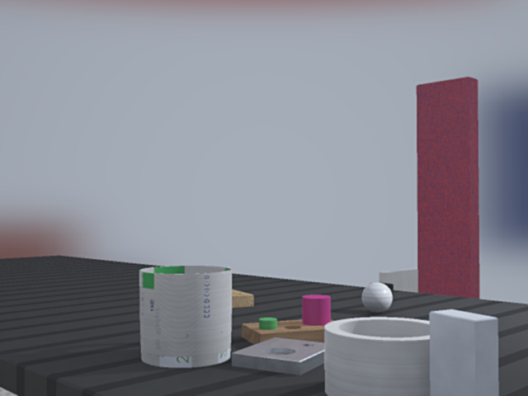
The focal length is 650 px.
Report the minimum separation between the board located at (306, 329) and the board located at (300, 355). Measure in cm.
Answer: ~0.8 centimeters.
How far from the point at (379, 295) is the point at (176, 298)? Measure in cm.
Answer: ~36.0 centimeters.
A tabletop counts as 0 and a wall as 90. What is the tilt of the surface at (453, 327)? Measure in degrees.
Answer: ~90 degrees.
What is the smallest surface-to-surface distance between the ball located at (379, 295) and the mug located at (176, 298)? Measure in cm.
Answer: ~25.1 centimeters.
